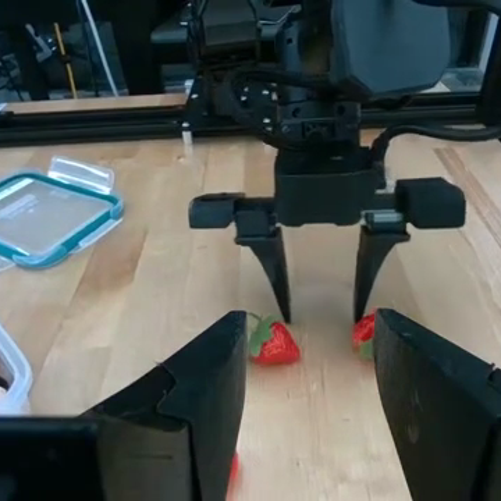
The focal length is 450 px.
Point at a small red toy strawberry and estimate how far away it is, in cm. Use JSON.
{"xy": [273, 348], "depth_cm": 30.5}
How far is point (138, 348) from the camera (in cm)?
33.2
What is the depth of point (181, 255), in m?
0.41
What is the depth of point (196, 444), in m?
0.06
